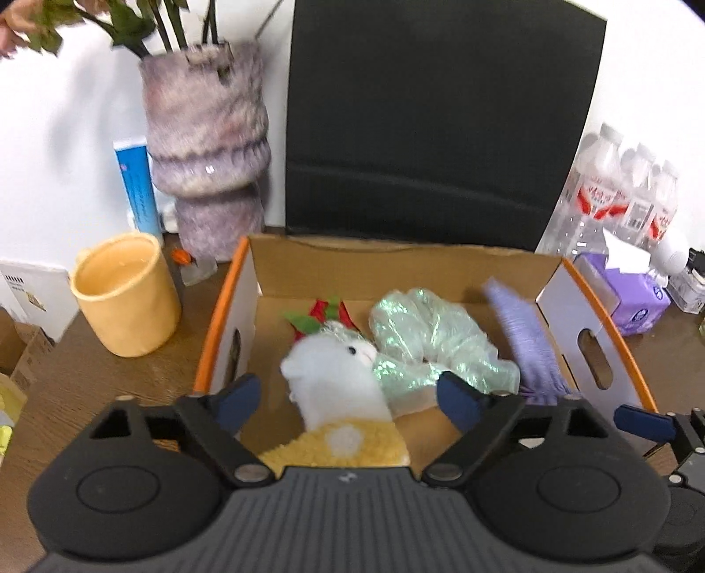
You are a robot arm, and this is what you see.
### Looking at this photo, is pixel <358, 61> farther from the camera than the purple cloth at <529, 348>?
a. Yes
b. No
b

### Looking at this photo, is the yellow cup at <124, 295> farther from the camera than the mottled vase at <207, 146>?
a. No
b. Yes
a

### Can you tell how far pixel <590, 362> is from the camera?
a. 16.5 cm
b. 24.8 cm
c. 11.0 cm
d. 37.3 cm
b

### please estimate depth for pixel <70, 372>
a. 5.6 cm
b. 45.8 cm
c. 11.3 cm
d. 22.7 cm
d

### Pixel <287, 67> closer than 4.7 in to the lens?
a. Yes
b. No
b

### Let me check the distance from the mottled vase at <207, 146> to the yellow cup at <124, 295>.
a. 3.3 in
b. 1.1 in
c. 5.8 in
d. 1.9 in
c

